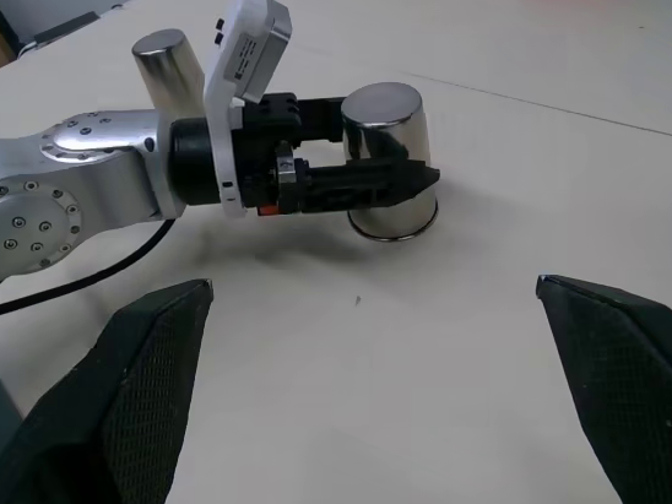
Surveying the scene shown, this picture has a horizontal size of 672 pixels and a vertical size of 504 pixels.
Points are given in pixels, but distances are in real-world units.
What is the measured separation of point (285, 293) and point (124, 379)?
0.719 feet

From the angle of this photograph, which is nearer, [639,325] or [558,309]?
[639,325]

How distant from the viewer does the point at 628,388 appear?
0.240ft

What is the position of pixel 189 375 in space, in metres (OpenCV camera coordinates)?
(-0.027, 0.023, 0.087)

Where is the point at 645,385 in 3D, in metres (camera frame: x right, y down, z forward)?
(0.044, 0.019, 0.069)

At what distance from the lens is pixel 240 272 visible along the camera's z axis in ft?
0.973

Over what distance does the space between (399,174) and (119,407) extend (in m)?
0.207

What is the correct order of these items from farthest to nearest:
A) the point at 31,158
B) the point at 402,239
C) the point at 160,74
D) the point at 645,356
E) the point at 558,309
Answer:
the point at 160,74
the point at 402,239
the point at 31,158
the point at 558,309
the point at 645,356

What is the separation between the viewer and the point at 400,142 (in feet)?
0.837

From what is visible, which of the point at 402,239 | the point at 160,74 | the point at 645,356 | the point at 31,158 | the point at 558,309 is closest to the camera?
the point at 645,356

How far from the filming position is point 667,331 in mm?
71

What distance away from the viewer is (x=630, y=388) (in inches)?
2.86

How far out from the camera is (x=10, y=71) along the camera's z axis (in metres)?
0.621

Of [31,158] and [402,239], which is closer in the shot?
[31,158]

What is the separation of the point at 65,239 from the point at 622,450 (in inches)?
9.74

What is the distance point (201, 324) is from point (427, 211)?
0.221 meters

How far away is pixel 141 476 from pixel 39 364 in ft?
0.841

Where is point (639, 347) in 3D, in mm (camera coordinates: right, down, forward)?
(44, 14, 71)

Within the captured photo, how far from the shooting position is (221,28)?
0.751ft

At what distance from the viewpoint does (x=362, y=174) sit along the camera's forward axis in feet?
0.809

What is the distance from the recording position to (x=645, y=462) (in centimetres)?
6.9

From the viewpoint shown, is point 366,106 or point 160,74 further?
point 160,74
